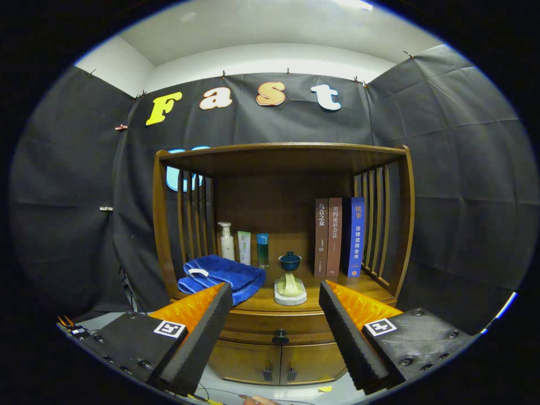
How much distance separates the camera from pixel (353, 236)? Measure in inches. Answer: 18.5
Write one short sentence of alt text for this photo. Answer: An open gripper faces a wooden cabinet holding books, bottles and a blue cloth, with black sheets hung behind it.
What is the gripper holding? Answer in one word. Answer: Nothing
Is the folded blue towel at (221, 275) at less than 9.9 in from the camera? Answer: Nope.
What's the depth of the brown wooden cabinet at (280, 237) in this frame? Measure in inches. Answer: 26.7
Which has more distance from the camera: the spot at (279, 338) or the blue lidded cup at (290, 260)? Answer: blue lidded cup
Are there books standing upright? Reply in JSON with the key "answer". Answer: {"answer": "yes"}
